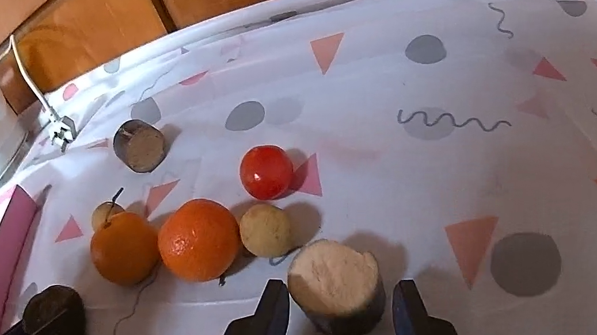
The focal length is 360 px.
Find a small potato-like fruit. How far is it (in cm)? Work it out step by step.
Location: (266, 233)
Edge pixels: (262, 203), (268, 257)
Size in the image = √((268 - 262)² + (257 - 203)²) = 54 px
True size ≈ 2.4 cm
Depth = focal length · true size / size in the image = 360 · 2.4 / 54 = 16.0 cm
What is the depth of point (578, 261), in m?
0.12
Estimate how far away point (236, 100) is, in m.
0.26
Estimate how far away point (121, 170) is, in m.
0.24
